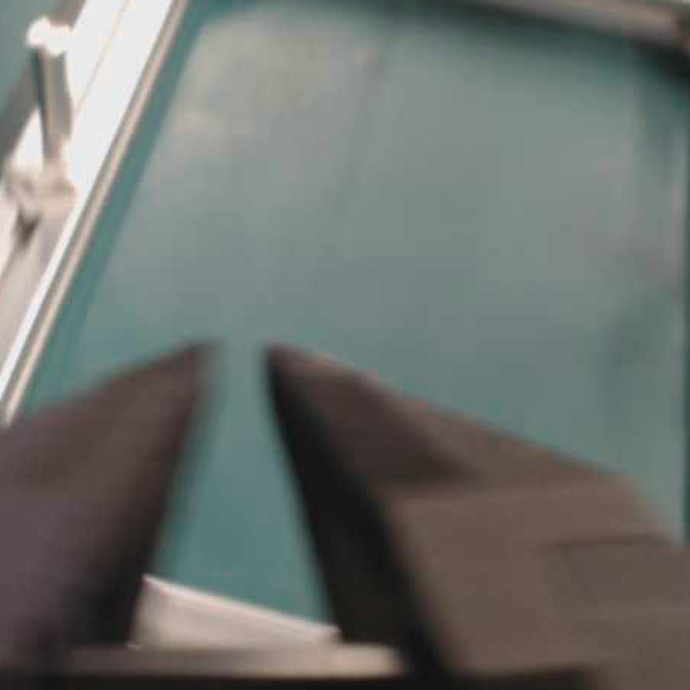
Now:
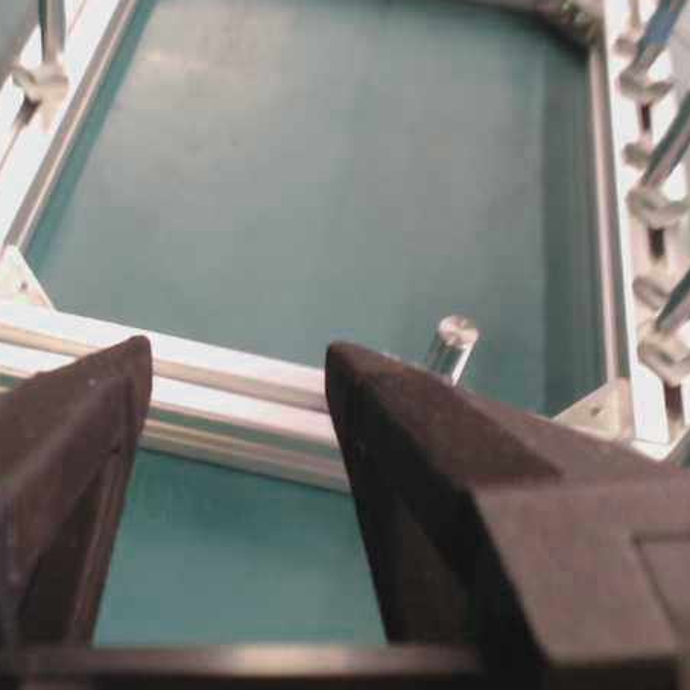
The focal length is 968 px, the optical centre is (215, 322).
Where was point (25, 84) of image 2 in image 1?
[20, 194]
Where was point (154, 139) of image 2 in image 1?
[186, 248]
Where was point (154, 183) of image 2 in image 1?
[184, 315]
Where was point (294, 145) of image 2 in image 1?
[364, 256]
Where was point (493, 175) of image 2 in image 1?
[619, 301]
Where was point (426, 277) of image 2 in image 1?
hidden
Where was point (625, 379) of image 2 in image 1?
out of view
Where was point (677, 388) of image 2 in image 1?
out of view
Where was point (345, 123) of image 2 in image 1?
[431, 223]
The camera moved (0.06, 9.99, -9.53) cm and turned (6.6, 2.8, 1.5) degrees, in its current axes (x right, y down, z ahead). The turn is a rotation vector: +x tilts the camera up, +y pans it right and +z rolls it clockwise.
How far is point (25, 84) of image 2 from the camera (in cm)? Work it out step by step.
In image 1: (20, 194)
Lens distortion: small
With the camera's turn undone = (20, 194) rotated by (-6.6, -2.8, -1.5) degrees = (-30, 311)
Parallax in y = 311 − 84 = 227 px
Pixels from centre = 311 − 322 = -11 px
Depth = (focal length × move down − pixels from centre × move ahead) ÷ parallax = (968 × 9.99 − (-11) × (-9.53)) ÷ 227 = (9670.32 − 104.83) ÷ 227 = 9565.49 ÷ 227 = 42.1 cm
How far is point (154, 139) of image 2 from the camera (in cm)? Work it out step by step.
In image 1: (186, 248)
Lens distortion: small
With the camera's turn undone = (186, 248) rotated by (-6.6, -2.8, -1.5) degrees = (138, 361)
Parallax in y = 361 − 139 = 222 px
Pixels from centre = 361 − 322 = 39 px
Depth = (focal length × move down − pixels from centre × move ahead) ÷ parallax = (968 × 9.99 − 39 × (-9.53)) ÷ 222 = (9670.32 − (-371.67)) ÷ 222 = 10041.99 ÷ 222 = 45.2 cm
